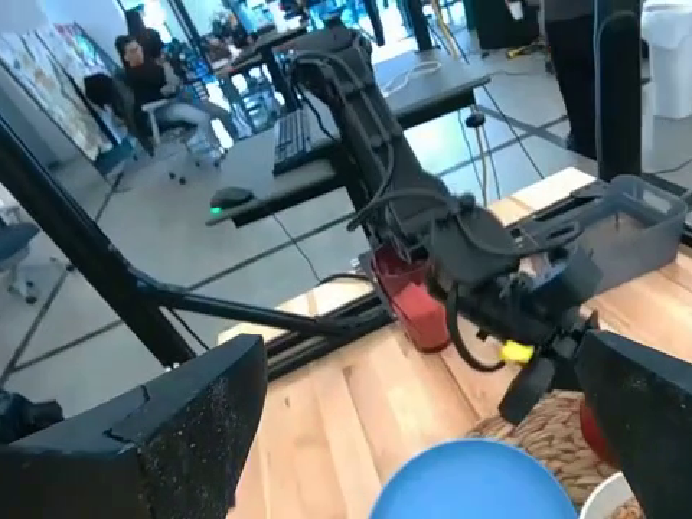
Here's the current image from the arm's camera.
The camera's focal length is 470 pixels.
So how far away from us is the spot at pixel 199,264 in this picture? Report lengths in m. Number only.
3.13
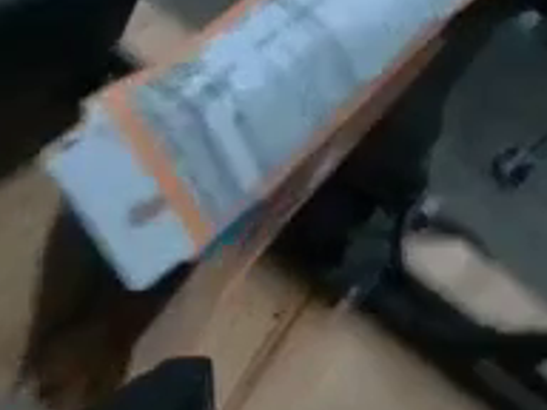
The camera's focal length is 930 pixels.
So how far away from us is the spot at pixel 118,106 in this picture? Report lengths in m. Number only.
0.28
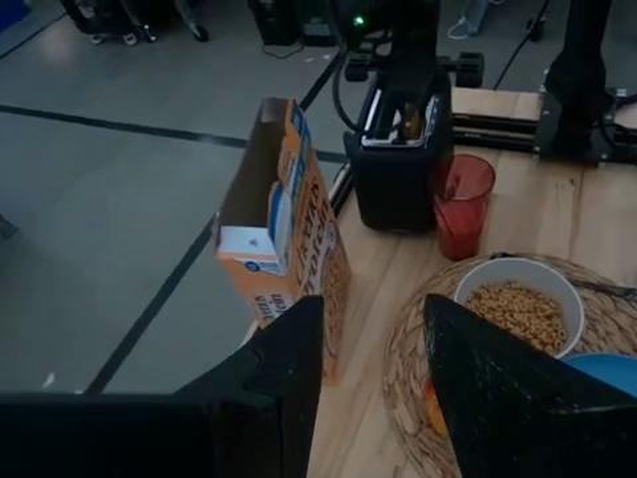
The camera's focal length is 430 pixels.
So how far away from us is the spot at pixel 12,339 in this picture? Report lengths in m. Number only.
1.97
